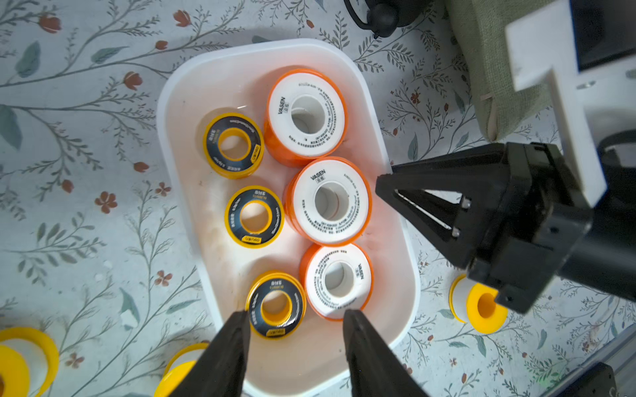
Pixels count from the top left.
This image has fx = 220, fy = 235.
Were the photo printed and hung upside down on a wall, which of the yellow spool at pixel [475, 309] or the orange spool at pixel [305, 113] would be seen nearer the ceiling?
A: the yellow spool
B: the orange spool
A
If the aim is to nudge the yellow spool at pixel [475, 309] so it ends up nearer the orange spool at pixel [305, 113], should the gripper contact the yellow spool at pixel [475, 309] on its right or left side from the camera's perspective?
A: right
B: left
A
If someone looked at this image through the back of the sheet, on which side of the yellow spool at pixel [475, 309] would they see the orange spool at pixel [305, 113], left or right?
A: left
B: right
B
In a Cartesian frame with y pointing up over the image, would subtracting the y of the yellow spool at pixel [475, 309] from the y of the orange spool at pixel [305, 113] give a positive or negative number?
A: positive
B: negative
A
